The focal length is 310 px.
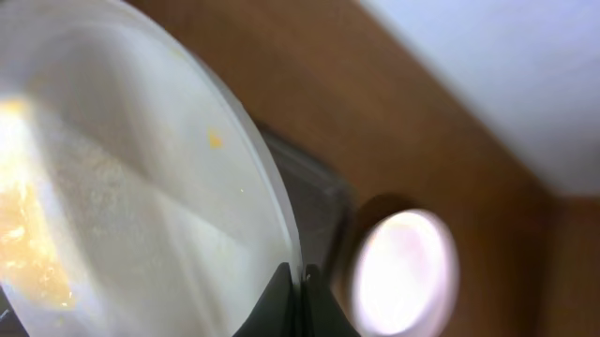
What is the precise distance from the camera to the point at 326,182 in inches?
13.61

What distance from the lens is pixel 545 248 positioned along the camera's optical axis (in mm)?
556

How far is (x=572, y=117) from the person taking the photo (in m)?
0.456

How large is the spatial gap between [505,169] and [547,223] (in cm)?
16.0

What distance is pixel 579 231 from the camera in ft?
1.820

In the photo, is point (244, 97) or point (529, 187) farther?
point (529, 187)

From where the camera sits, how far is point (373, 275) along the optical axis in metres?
0.369

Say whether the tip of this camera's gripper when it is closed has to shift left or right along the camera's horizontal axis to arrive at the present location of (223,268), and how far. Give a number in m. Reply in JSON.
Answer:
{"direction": "left", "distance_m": 0.026}

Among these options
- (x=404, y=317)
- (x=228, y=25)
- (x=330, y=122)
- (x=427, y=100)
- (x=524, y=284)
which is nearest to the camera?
(x=228, y=25)

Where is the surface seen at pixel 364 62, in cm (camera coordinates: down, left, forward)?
(-13.2, -8.4, 38.1)

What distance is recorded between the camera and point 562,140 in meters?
0.497

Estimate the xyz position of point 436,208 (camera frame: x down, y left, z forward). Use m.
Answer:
(0.058, -0.197, 0.428)

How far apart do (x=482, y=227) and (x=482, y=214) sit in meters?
0.020

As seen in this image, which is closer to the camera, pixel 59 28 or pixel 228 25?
pixel 59 28

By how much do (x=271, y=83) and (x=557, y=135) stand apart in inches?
19.05

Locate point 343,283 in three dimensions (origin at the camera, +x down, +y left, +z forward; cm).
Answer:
(13.4, -5.3, 35.0)

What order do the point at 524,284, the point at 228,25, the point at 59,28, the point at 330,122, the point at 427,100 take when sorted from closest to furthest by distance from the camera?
the point at 59,28
the point at 228,25
the point at 330,122
the point at 427,100
the point at 524,284

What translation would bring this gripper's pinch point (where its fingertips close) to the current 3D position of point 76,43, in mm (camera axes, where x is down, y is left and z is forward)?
(-80, 80, 14)

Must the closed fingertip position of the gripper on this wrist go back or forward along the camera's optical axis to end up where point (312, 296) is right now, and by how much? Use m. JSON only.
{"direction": "back", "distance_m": 0.024}

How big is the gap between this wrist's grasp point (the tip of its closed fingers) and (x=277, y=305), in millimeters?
29

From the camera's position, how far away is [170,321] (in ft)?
0.395

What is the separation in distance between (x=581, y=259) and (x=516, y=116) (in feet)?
0.961

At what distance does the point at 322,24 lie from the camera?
0.355 meters

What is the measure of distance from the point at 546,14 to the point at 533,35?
0.030m

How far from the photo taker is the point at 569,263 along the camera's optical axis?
54.3 cm

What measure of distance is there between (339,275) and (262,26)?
0.946ft

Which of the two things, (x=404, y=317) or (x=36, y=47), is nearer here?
(x=36, y=47)
